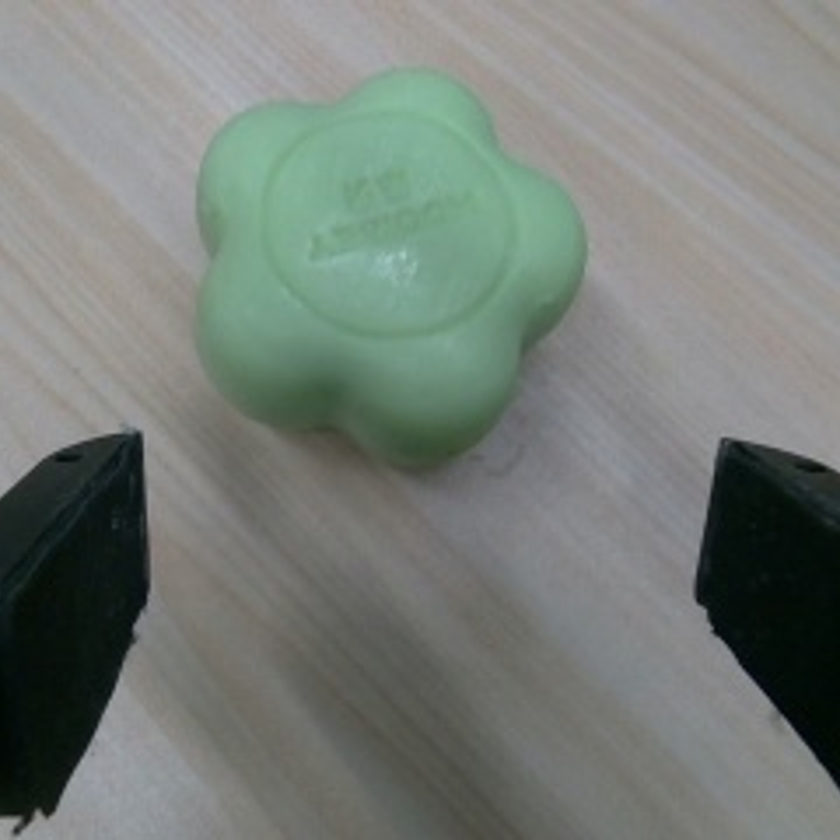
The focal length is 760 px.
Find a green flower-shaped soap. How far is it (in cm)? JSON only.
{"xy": [397, 246], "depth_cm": 11.4}
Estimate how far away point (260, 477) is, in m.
0.140
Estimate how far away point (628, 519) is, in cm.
14.2
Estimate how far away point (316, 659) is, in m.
0.133
